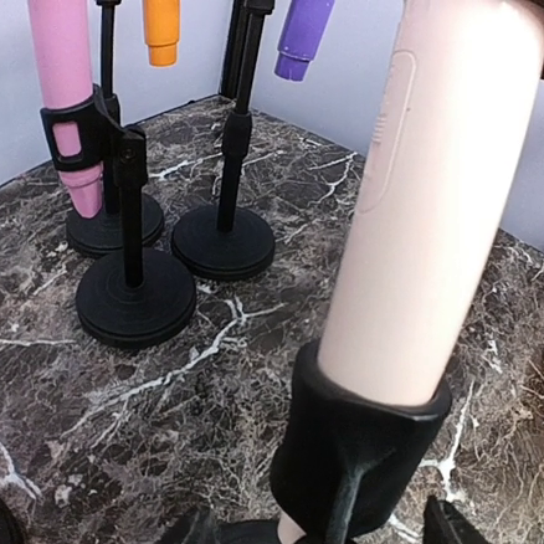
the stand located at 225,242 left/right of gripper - Left
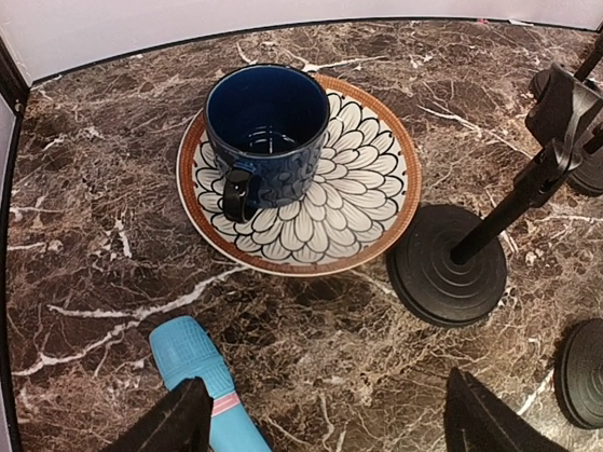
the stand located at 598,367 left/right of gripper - Right
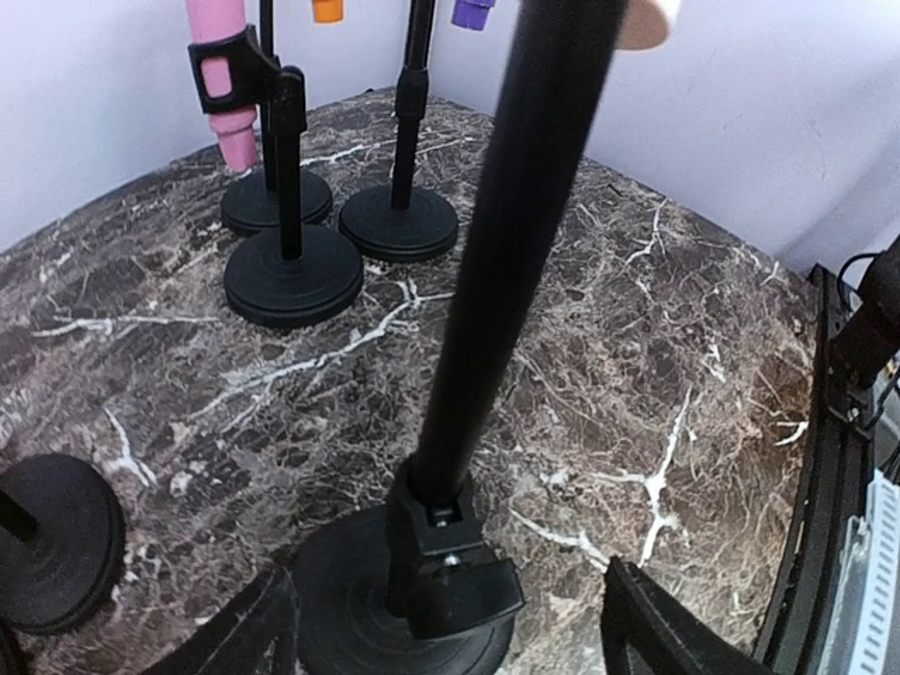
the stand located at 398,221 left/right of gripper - Left
